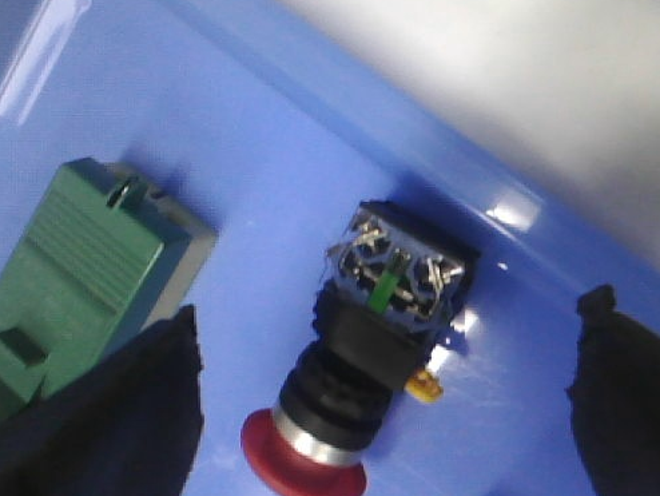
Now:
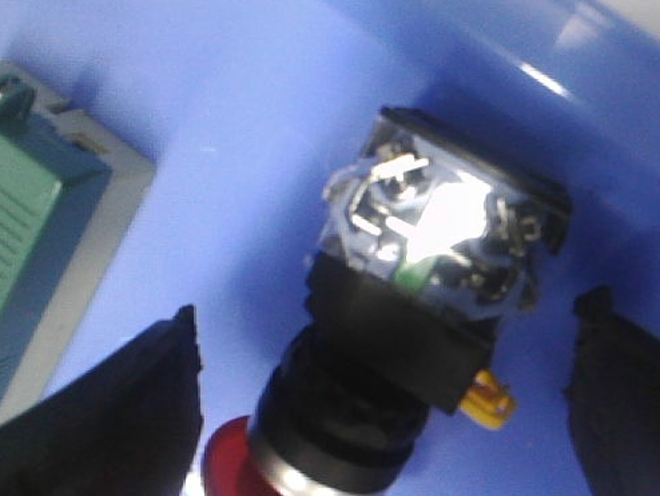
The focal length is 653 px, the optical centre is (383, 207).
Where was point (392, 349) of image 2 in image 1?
[364, 351]
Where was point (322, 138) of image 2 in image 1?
[328, 217]
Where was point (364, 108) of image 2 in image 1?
[352, 200]
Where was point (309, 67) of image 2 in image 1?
[321, 172]
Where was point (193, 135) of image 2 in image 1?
[243, 214]
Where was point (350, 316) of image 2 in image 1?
[339, 330]
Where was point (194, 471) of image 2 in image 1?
[232, 452]
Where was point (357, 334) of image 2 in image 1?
[343, 342]
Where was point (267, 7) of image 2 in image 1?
[296, 133]
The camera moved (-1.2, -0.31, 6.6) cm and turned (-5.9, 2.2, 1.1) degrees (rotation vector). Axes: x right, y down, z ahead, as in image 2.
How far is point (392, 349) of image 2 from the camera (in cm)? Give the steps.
Match in image 1: (364, 351)
Lens distortion: small
Corrected for the turn = (364, 351) rotated by (5.9, -2.2, -1.1) degrees = (341, 283)
Parallax in y = 283 − 349 = -66 px
Pixels from centre = 283 − 207 = 76 px
Depth = (focal length × move down − pixels from centre × move ahead) ÷ parallax = (653 × (-0.31) − 76 × 6.6) ÷ (-66) = (-202.43 − 501.6) ÷ (-66) = -704.03 ÷ (-66) = 10.7 cm
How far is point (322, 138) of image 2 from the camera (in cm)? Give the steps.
Match in image 1: (328, 217)
Lens distortion: small
Corrected for the turn = (328, 217) rotated by (5.9, -2.2, -1.1) degrees = (302, 151)
Parallax in x = 302 − 322 = -20 px
Pixels from centre = 302 − 383 = -81 px
Depth = (focal length × move right − pixels from centre × move ahead) ÷ parallax = (653 × (-1.2) − (-81) × 6.6) ÷ (-20) = (-783.6 − (-534.6)) ÷ (-20) = -249 ÷ (-20) = 12.4 cm
